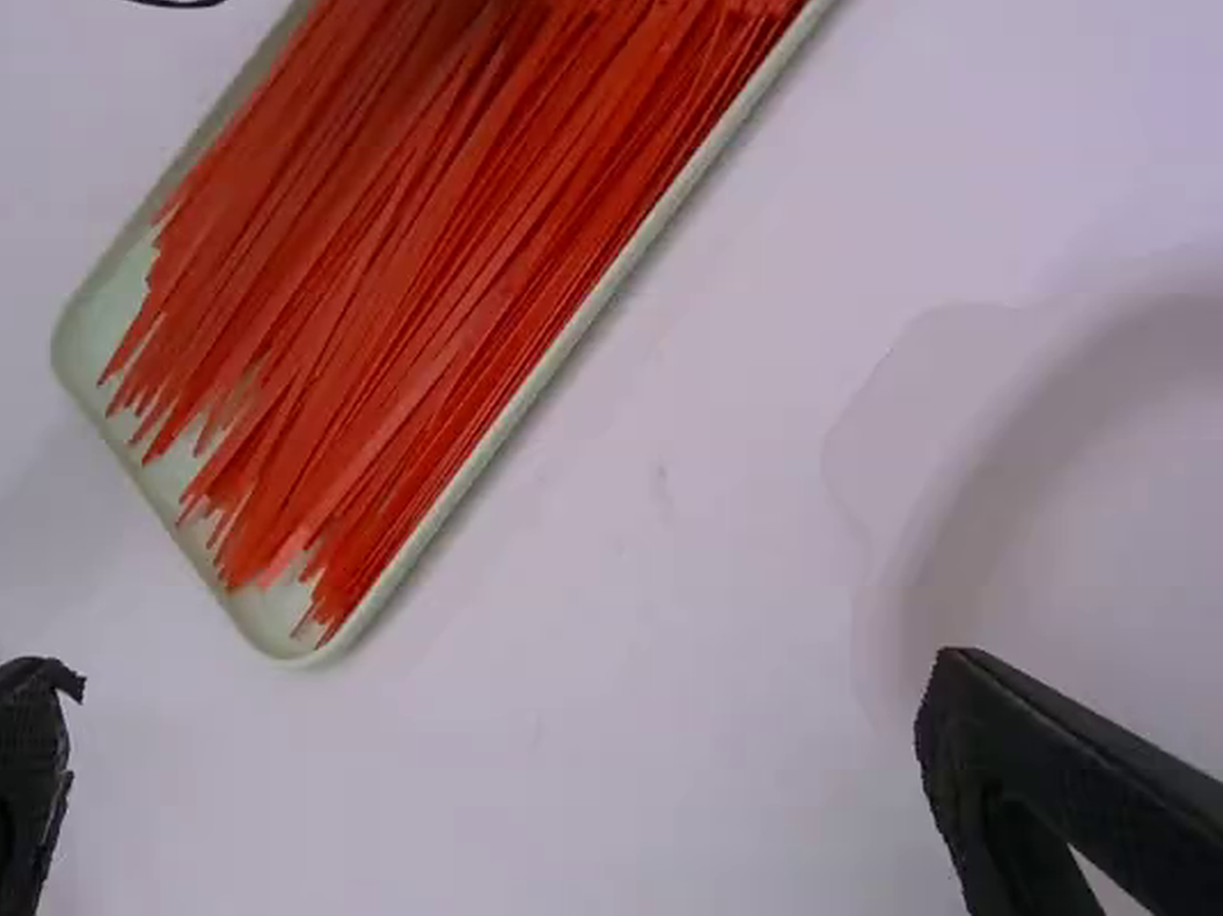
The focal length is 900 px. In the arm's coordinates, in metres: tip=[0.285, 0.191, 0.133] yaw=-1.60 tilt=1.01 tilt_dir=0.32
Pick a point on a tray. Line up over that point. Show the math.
Tray: at (101, 310)
Spot straight below the gripper: (821, 773)
Error right in the picture ≈ -0.312 m
Error up in the picture ≈ 0.223 m
Picture right, in the arm's axes = (cos(yaw), sin(yaw)) = (cos(-1.60), sin(-1.60)) = (-0.029, -1.000)
Picture up, in the arm's axes = (-sin(yaw), cos(yaw)) = (1.000, -0.029)
Move = error right × picture right + error up × picture up = -0.312 × (-0.029, -1.000) + 0.223 × (1.000, -0.029) = (0.232, 0.306) m
Target = tip + move = (0.285, 0.191) + (0.232, 0.306) = (0.517, 0.497) m
Length of the move = √(0.232² + 0.306²) = 0.384 m
Lined up before the move (within 0.02 m)? 0.384 ≥ 0.02, so no
